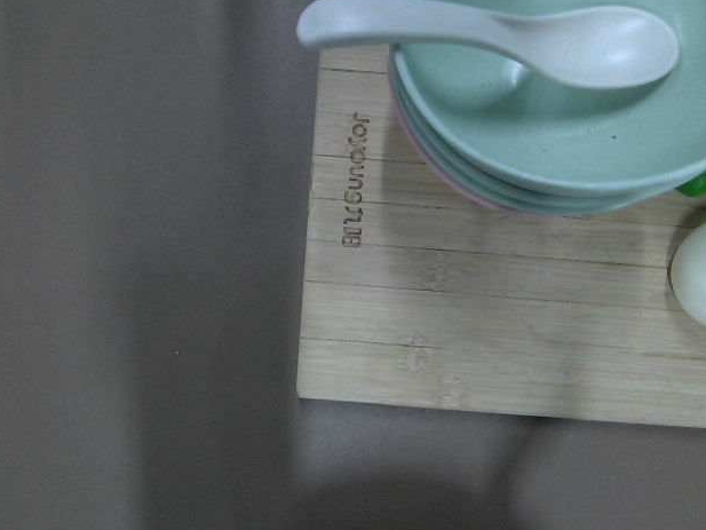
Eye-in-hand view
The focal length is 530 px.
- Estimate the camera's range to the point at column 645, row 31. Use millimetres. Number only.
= 209
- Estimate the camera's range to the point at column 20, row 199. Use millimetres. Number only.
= 296
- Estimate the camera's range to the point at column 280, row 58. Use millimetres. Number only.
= 288
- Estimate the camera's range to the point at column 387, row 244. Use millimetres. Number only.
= 281
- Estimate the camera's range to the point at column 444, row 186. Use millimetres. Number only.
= 279
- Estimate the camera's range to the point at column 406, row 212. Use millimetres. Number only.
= 280
